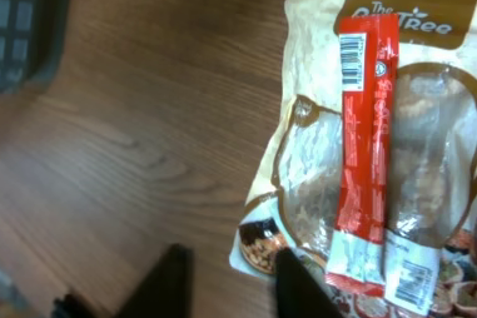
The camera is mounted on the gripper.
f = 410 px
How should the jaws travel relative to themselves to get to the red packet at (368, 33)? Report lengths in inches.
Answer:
right 2.8, up 0.8 and forward 5.9
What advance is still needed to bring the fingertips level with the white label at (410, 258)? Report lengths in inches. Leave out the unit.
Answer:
3.7
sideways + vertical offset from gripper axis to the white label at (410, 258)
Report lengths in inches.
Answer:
right 3.7 and down 3.5
